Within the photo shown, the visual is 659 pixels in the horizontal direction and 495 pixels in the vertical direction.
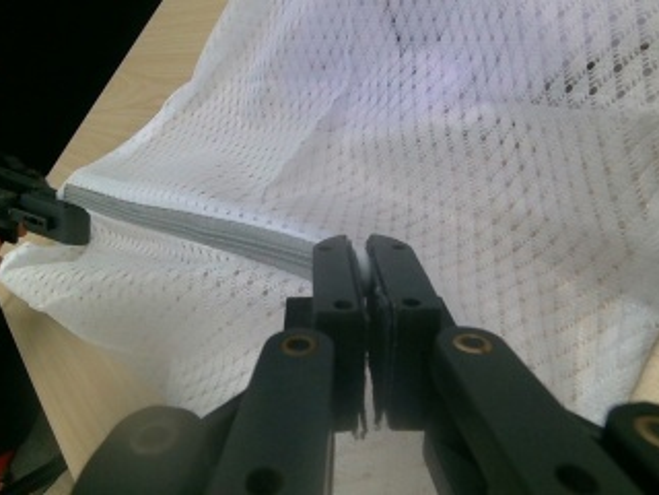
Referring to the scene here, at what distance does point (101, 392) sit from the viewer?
0.27 meters

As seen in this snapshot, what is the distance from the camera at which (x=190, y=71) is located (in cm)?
38.5

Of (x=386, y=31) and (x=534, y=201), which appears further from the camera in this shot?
(x=386, y=31)

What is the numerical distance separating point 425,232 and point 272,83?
124mm

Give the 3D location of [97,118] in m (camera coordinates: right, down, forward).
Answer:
(-0.254, -0.141, 0.482)

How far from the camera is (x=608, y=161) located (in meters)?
0.13

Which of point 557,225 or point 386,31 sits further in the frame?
point 386,31

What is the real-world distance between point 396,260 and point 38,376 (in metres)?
0.33

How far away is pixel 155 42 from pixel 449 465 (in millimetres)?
519

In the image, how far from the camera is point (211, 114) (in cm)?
25.8

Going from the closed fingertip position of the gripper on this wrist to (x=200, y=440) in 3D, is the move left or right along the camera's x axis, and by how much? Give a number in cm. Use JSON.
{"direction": "left", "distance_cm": 2.2}

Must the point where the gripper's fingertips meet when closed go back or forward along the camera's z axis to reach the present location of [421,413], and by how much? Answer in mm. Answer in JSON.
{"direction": "back", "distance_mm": 34}

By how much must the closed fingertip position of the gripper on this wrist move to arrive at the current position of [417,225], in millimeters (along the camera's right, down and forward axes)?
(27, -15, 55)

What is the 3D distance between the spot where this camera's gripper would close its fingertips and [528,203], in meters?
0.07

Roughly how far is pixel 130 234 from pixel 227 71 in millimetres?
112

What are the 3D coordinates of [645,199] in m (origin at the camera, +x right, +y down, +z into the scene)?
(0.089, -0.014, 0.128)

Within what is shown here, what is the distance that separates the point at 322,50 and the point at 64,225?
0.504 feet

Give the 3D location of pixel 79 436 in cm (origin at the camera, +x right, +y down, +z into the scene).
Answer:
(-14.8, 11.2, 26.0)

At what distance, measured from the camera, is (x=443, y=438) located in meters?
0.07

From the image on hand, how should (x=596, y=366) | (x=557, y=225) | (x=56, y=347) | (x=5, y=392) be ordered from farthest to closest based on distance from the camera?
(x=5, y=392), (x=56, y=347), (x=557, y=225), (x=596, y=366)

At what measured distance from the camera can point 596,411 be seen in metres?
0.10

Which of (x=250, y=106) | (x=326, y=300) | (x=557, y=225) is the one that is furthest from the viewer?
(x=250, y=106)

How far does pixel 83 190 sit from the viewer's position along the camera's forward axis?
221 millimetres

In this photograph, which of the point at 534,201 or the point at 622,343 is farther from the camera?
the point at 534,201

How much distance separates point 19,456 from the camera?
1.31 meters

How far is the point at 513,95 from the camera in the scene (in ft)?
0.50
